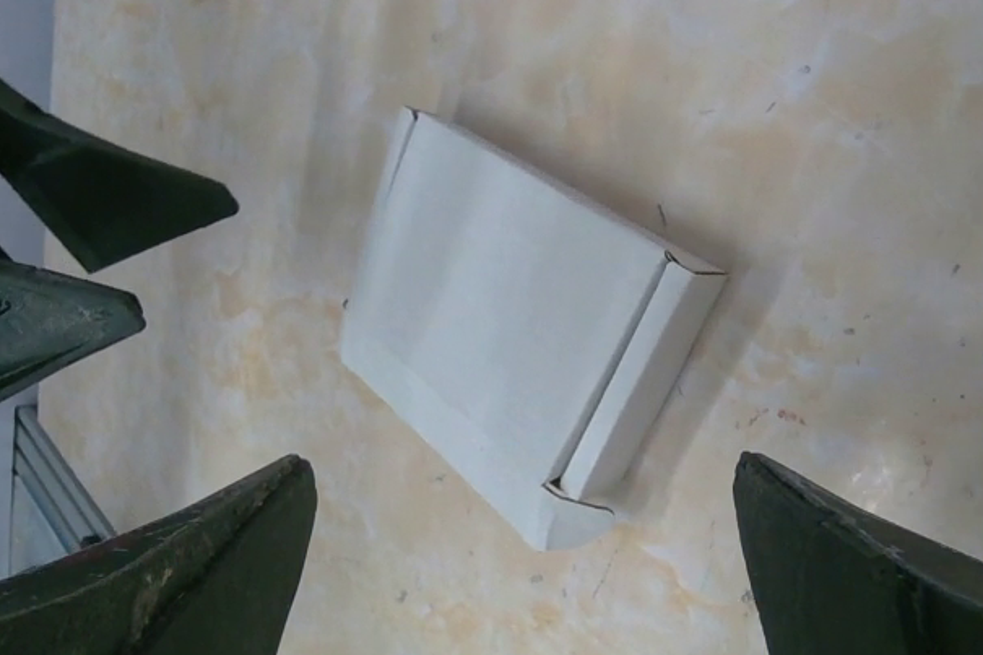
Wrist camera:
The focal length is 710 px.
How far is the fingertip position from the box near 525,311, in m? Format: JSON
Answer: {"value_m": 0.080}
